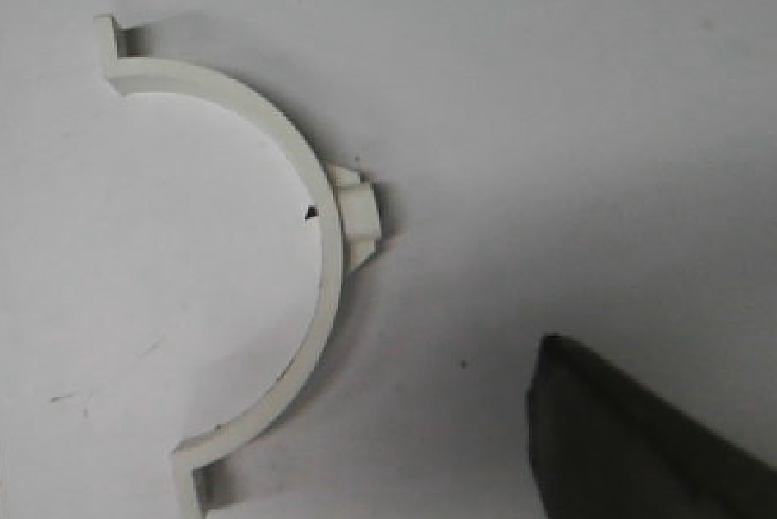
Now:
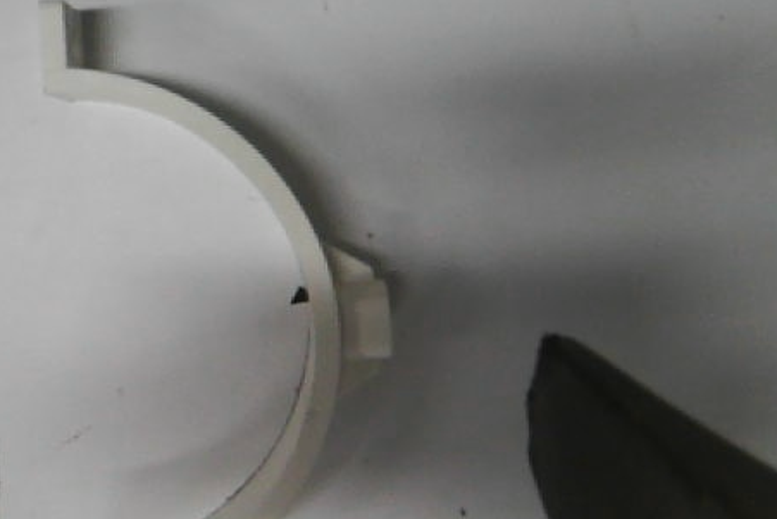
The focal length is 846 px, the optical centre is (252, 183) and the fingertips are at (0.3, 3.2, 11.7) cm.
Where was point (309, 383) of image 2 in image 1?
[326, 275]
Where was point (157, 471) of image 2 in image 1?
[221, 363]
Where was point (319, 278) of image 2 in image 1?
[322, 191]
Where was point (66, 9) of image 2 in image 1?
[114, 22]
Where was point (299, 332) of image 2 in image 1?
[314, 240]
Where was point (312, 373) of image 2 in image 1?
[327, 266]
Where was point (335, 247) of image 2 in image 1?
[330, 163]
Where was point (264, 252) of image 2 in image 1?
[280, 184]
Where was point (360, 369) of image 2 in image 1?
[360, 248]
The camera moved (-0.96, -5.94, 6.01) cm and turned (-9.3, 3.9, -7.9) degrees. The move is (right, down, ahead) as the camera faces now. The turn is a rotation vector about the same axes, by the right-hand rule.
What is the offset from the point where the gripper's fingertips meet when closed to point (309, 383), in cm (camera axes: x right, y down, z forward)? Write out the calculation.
Match in image 1: (326, 275)
Lens distortion: small
Corrected for the turn = (326, 275) rotated by (9.3, -3.9, 7.9) degrees = (264, 143)
Shift in y = 143 - 383 = -240 px
Pixels from centre = 143 - 183 = -40 px
Depth = (focal length * move down - pixels from centre * move ahead) / shift = (846 * (-5.94) - (-40) * 6.01) / (-240) = (-5025.24 - (-240.4)) / (-240) = -4784.84 / (-240) = 19.9 cm
Right of the camera = (x - centre x) * depth / focal length = (309 - 252) * 19.9 / 846 = 1.3 cm
Down from the camera = (y - centre y) * depth / focal length = (383 - 183) * 19.9 / 846 = 4.7 cm
Offset = (right, down, depth) - fingertips = (1.3, 4.7, 19.9) - (0.3, 3.2, 11.7) = (1.0, 1.5, 8.2) cm
If I closed now, would that point be between the fingertips? no
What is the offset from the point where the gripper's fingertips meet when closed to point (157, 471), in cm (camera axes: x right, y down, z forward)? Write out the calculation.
Match in image 1: (221, 363)
Lens distortion: small
Corrected for the turn = (221, 363) rotated by (9.3, -3.9, 7.9) degrees = (150, 214)
Shift in y = 214 - 471 = -257 px
Pixels from centre = 214 - 183 = 31 px
Depth = (focal length * move down - pixels from centre * move ahead) / shift = (846 * (-5.94) - 31 * 6.01) / (-257) = (-5025.24 - 186.31) / (-257) = -5211.55 / (-257) = 20.3 cm
Right of the camera = (x - centre x) * depth / focal length = (157 - 252) * 20.3 / 846 = -2.3 cm
Down from the camera = (y - centre y) * depth / focal length = (471 - 183) * 20.3 / 846 = 6.9 cm
Offset = (right, down, depth) - fingertips = (-2.3, 6.9, 20.3) - (0.3, 3.2, 11.7) = (-2.6, 3.7, 8.6) cm
If I closed now, would that point be between the fingertips? no
